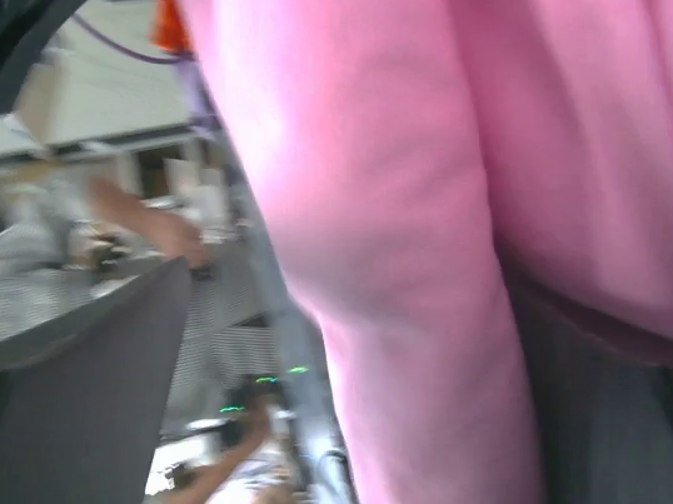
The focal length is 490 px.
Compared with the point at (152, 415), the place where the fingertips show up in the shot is higher.
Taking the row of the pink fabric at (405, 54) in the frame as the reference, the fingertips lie below it.
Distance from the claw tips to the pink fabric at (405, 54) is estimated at 3.1 in.
